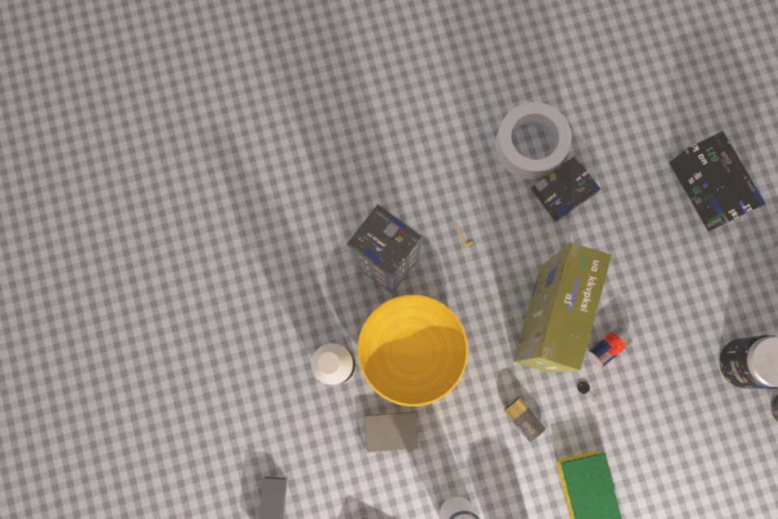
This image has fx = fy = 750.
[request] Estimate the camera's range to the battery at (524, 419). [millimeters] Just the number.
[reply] 1126
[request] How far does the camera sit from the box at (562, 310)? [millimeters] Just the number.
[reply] 971
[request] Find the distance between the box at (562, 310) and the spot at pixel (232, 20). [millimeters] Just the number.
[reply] 743
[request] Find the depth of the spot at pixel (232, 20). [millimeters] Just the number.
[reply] 1270
